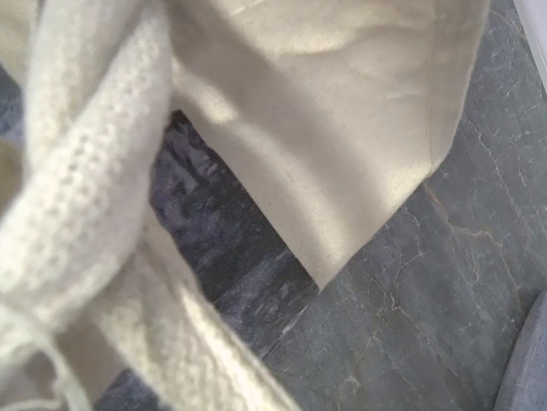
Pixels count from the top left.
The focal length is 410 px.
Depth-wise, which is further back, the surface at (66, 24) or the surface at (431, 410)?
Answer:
The surface at (431, 410)
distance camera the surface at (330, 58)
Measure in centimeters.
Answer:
11.9 centimeters
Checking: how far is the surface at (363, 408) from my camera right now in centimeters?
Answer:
30.7 centimeters
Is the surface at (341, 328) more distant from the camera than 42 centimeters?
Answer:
No
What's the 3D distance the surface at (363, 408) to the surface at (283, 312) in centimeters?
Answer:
16.5 centimeters
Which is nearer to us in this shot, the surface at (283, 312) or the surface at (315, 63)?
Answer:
The surface at (315, 63)
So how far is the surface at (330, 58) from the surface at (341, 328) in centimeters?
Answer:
24.5 centimeters
